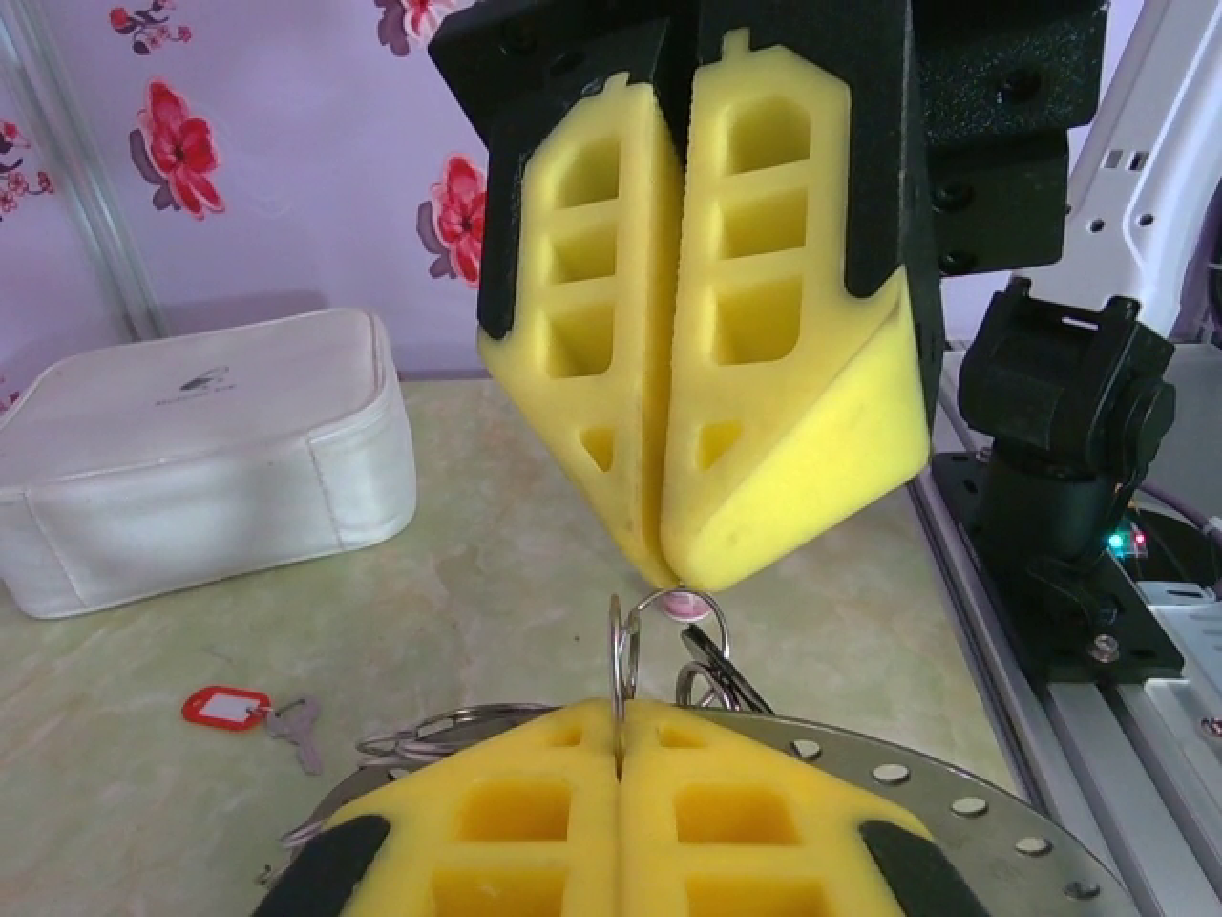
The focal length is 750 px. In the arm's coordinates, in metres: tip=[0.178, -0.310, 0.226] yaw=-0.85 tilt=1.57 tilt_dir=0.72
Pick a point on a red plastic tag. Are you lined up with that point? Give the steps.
Red plastic tag: at (222, 707)
Where the gripper would land, going straight down: (619, 692)
Error right in the picture ~ -0.225 m
Error up in the picture ~ 0.198 m
Picture right, in the arm's axes = (cos(yaw), sin(yaw)) = (cos(-0.85), sin(-0.85)) = (0.660, -0.751)
Picture up, in the arm's axes = (-sin(yaw), cos(yaw)) = (0.751, 0.660)
Move = error right * picture right + error up * picture up = -0.225 * (0.660, -0.751) + 0.198 * (0.751, 0.660) = (0.000, 0.300) m
Target = tip + move = (0.178, -0.310) + (0.000, 0.300) = (0.178, -0.010) m
Length of the move = sqrt(0.000**2 + 0.300**2) = 0.300 m
Lined up (within 0.02 m)? 0.300 >= 0.02, so no
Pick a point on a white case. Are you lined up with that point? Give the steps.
White case: at (193, 459)
Where the gripper would land, going straight down: (619, 692)
Error right in the picture ~ -0.264 m
Error up in the picture ~ 0.308 m
Picture right, in the arm's axes = (cos(yaw), sin(yaw)) = (cos(-0.85), sin(-0.85)) = (0.660, -0.751)
Picture up, in the arm's axes = (-sin(yaw), cos(yaw)) = (0.751, 0.660)
Move = error right * picture right + error up * picture up = -0.264 * (0.660, -0.751) + 0.308 * (0.751, 0.660) = (0.057, 0.402) m
Target = tip + move = (0.178, -0.310) + (0.057, 0.402) = (0.235, 0.092) m
Length of the move = sqrt(0.057**2 + 0.402**2) = 0.406 m
Lined up (within 0.02 m)? 0.406 >= 0.02, so no
